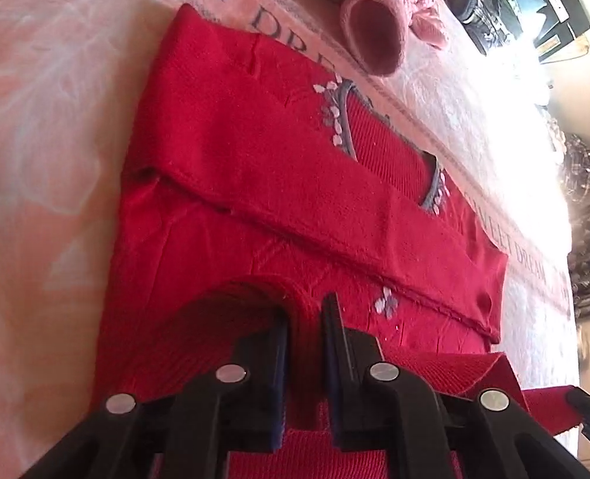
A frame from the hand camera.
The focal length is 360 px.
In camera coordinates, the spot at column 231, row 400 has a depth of 0.072 meters.
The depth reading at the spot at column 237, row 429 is 0.065 meters.
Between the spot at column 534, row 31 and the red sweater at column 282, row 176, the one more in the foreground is the red sweater at column 282, row 176.
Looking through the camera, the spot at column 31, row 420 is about 0.122 meters away.
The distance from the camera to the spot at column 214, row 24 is 0.259 meters.
